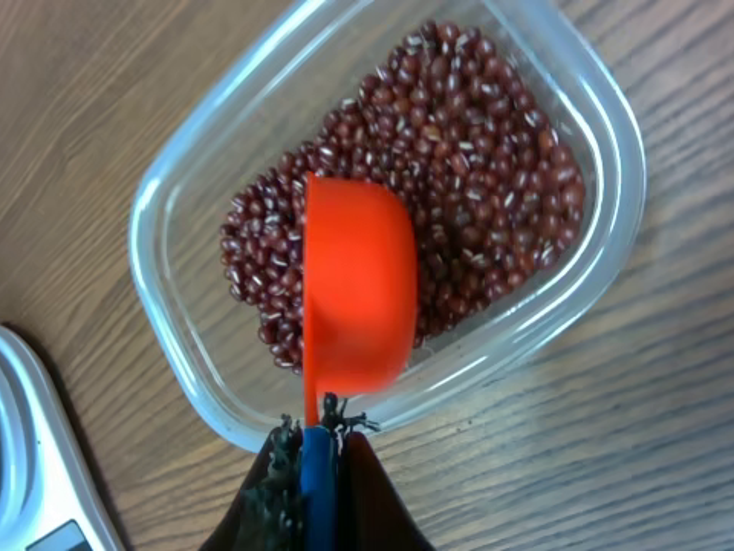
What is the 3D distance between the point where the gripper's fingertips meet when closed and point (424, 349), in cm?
9.8

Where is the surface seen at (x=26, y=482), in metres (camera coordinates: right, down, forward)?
(-0.217, 0.132, 0.301)

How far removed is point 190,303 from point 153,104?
11.5 centimetres

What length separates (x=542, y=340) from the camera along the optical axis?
0.128 m

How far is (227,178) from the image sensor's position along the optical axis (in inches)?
7.44

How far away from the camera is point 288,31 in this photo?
146 mm

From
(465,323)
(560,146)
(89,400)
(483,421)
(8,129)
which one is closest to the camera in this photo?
(560,146)

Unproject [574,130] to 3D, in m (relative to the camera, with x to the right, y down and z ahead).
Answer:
(0.062, -0.043, 0.153)

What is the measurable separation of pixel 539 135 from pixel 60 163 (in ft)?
0.981

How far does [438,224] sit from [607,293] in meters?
0.066

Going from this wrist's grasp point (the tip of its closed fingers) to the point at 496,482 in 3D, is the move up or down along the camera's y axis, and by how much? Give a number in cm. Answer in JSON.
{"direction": "down", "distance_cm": 4.9}

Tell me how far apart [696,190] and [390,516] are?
16.2 centimetres

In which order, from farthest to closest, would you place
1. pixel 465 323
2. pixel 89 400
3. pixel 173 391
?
pixel 89 400 > pixel 173 391 > pixel 465 323

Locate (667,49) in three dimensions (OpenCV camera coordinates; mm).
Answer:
(100, -75, 171)

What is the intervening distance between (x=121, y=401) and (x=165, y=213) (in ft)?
0.571

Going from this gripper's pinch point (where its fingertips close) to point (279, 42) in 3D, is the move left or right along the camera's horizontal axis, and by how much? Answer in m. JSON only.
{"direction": "left", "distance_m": 0.020}

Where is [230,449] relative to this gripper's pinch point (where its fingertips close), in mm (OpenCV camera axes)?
(-67, 59, 168)

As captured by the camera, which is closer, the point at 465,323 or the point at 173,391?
the point at 465,323

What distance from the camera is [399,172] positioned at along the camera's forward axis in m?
0.183

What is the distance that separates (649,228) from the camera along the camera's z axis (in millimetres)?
176

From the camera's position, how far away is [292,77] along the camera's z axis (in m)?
0.160

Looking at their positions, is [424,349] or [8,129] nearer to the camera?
[424,349]

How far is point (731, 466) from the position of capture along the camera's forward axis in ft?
0.560

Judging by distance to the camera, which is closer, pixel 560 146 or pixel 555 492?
pixel 560 146

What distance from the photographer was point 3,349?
0.311 metres

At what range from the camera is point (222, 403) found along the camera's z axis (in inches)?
6.74

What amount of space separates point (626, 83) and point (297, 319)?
0.481 feet
